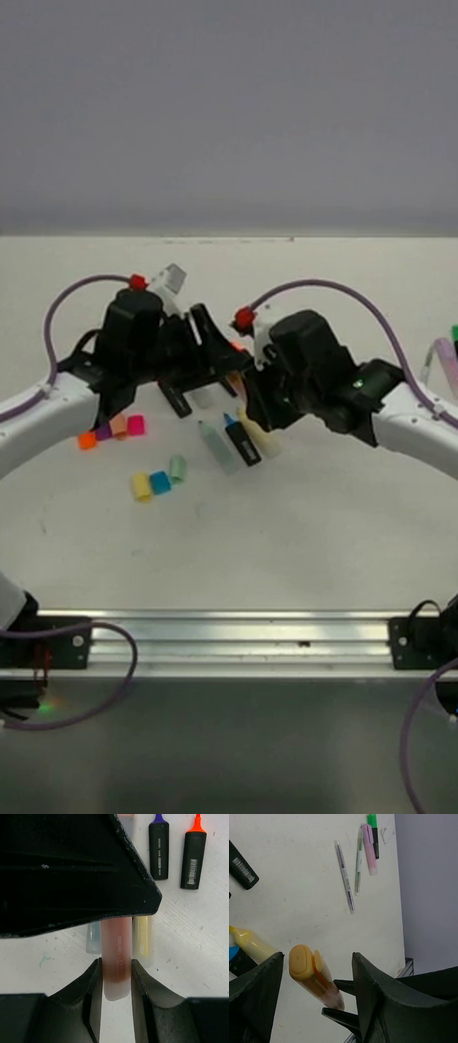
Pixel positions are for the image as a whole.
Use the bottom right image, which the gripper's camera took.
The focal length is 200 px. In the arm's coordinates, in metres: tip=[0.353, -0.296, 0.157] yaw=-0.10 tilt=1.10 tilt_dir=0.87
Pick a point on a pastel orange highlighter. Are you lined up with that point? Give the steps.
Pastel orange highlighter: pixel (328, 991)
Spot straight below the gripper: (237, 940)
Gap right in the image ≈ 0.005 m
Gap up in the image ≈ -0.027 m
Image right, in the arm's axes = (cos(yaw), sin(yaw)) = (cos(-0.10), sin(-0.10)) = (0.995, -0.100)
Image up, in the arm's axes = (-sin(yaw), cos(yaw)) = (0.100, 0.995)
Move = gap right × image right + gap up × image up = 0.005 × (0.995, -0.100) + (-0.027) × (0.100, 0.995) = (0.002, -0.027) m
New position = tip + move = (0.353, -0.296) + (0.002, -0.027) = (0.355, -0.323) m
Distance to move = √(0.002² + (-0.027)²) = 0.027 m
Lined up (within 0.02 m)? 0.027 ≥ 0.02, so no
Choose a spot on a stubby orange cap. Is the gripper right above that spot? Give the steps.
Stubby orange cap: pixel (301, 962)
Spot straight below the gripper: (237, 940)
Gap right in the image ≈ -0.029 m (as if seen from straight overhead; perspective puts the point's pixel right of the landing spot)
Gap up in the image ≈ 0.001 m
Image right, in the arm's axes = (cos(yaw), sin(yaw)) = (cos(-0.10), sin(-0.10)) = (0.995, -0.100)
Image up, in the arm's axes = (-sin(yaw), cos(yaw)) = (0.100, 0.995)
Move = gap right × image right + gap up × image up = -0.029 × (0.995, -0.100) + 0.001 × (0.100, 0.995) = (-0.029, 0.004) m
New position = tip + move = (0.353, -0.296) + (-0.029, 0.004) = (0.324, -0.292) m
Distance to move = √((-0.029)² + 0.004²) = 0.029 m
Lined up (within 0.02 m)? 0.029 ≥ 0.02, so no
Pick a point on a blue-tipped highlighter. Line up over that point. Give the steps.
Blue-tipped highlighter: pixel (231, 955)
Spot straight below the gripper: (237, 940)
Gap right in the image ≈ -0.009 m
Gap up in the image ≈ -0.016 m
Image right, in the arm's axes = (cos(yaw), sin(yaw)) = (cos(-0.10), sin(-0.10)) = (0.995, -0.100)
Image up, in the arm's axes = (-sin(yaw), cos(yaw)) = (0.100, 0.995)
Move = gap right × image right + gap up × image up = -0.009 × (0.995, -0.100) + (-0.016) × (0.100, 0.995) = (-0.011, -0.015) m
New position = tip + move = (0.353, -0.296) + (-0.011, -0.015) = (0.342, -0.311) m
Distance to move = √((-0.011)² + (-0.015)²) = 0.019 m
Lined up to begin with (within 0.02 m)? 0.019 < 0.02, so yes
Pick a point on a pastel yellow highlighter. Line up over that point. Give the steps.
Pastel yellow highlighter: pixel (251, 943)
Spot straight below the gripper: (237, 940)
Gap right in the image ≈ 0.017 m
Gap up in the image ≈ -0.005 m
Image right, in the arm's axes = (cos(yaw), sin(yaw)) = (cos(-0.10), sin(-0.10)) = (0.995, -0.100)
Image up, in the arm's axes = (-sin(yaw), cos(yaw)) = (0.100, 0.995)
Move = gap right × image right + gap up × image up = 0.017 × (0.995, -0.100) + (-0.005) × (0.100, 0.995) = (0.016, -0.007) m
New position = tip + move = (0.353, -0.296) + (0.016, -0.007) = (0.369, -0.303) m
Distance to move = √(0.016² + (-0.007)²) = 0.017 m
Lined up to begin with (within 0.02 m)? 0.017 < 0.02, so yes
